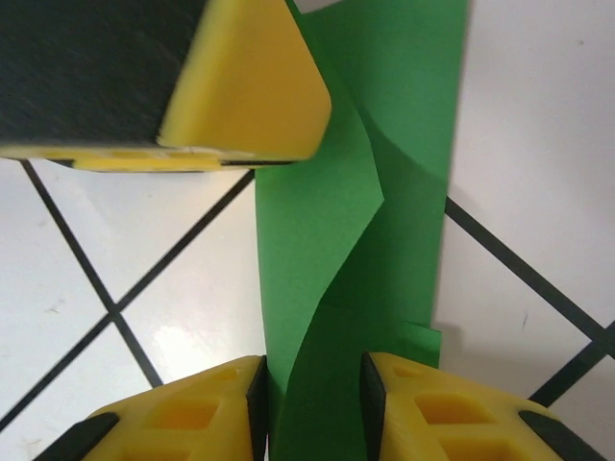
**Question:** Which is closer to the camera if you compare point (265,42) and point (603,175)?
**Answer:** Point (265,42)

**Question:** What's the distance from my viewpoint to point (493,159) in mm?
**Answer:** About 104 millimetres

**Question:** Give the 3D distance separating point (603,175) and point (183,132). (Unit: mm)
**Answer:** About 101 millimetres

